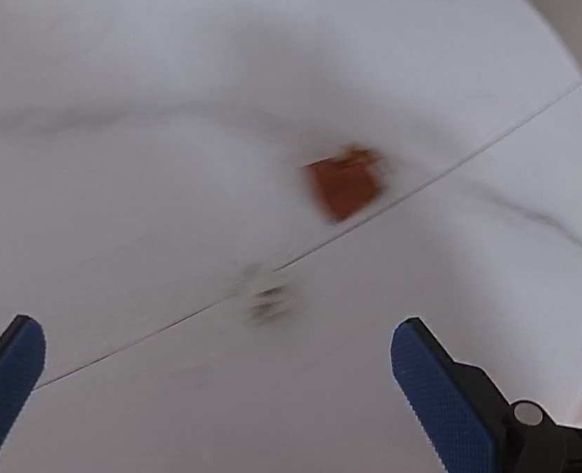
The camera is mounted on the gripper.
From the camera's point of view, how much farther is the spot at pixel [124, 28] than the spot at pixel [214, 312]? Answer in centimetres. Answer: 15.4 cm
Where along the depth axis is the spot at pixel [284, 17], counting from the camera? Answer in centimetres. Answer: 48.1 cm
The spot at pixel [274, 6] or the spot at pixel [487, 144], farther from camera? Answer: the spot at pixel [274, 6]
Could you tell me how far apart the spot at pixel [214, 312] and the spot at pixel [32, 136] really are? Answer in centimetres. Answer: 26.4 cm
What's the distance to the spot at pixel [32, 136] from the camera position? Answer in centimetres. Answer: 36.8 cm
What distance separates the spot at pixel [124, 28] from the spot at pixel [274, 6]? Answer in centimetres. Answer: 19.4 cm
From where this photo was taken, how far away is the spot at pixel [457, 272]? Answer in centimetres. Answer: 33.6 cm
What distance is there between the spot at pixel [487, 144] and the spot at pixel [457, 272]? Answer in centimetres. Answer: 15.6 cm
